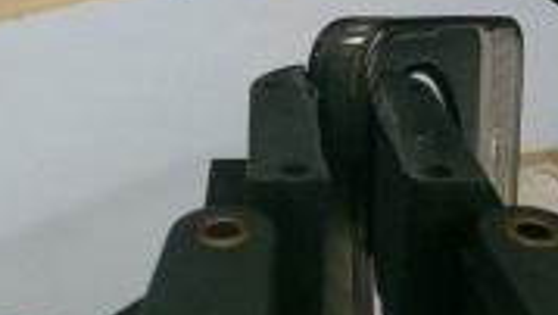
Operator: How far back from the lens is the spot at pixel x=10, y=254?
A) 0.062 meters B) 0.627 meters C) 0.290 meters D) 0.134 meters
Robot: C
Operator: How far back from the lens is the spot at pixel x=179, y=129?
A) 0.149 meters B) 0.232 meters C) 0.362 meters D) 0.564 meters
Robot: C
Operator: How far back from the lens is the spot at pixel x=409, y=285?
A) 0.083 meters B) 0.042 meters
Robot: A
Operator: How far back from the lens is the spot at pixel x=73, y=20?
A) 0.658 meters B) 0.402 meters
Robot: B
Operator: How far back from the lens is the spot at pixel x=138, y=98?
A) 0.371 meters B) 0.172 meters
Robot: A
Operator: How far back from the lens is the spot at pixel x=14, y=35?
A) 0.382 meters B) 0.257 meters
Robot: A
